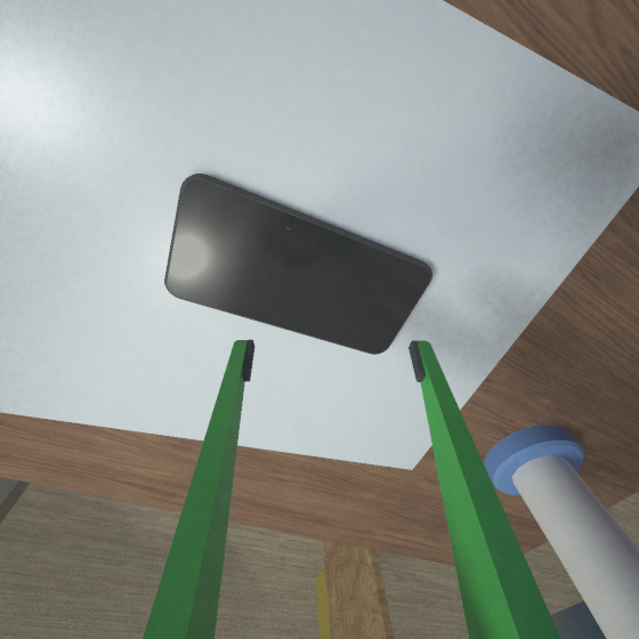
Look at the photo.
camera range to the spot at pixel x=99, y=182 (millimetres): 163
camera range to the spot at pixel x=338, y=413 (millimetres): 271
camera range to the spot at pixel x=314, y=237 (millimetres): 179
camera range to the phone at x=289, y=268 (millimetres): 188
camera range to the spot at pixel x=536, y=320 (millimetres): 235
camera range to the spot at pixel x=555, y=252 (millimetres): 206
